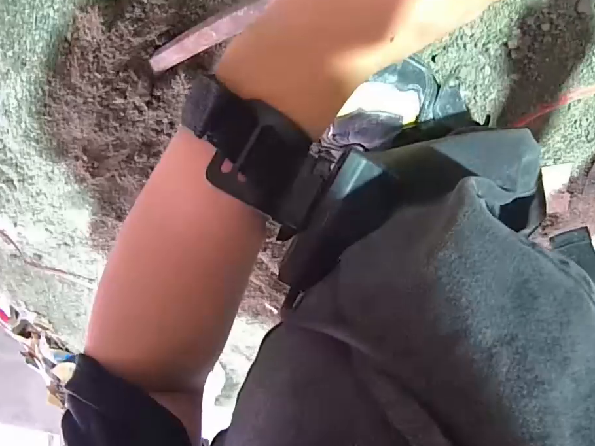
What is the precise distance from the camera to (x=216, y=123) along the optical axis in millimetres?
145

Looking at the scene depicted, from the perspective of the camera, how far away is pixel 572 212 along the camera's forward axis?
0.50m

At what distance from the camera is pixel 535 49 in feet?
0.88

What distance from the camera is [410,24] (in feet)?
0.44

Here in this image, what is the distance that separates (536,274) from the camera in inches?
4.65

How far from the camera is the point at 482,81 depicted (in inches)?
12.23

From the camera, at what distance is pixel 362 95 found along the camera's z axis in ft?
0.86

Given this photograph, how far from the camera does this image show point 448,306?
105mm

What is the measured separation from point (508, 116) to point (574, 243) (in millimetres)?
167

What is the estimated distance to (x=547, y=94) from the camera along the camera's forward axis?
0.30 metres

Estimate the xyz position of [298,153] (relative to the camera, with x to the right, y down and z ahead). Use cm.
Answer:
(0.0, -2.8, 16.0)

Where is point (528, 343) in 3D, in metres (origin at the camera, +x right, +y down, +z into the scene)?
(0.063, 0.035, 0.096)

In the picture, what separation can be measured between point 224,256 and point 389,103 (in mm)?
168

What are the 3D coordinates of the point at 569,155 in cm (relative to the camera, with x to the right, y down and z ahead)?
(31.1, -8.3, 38.4)
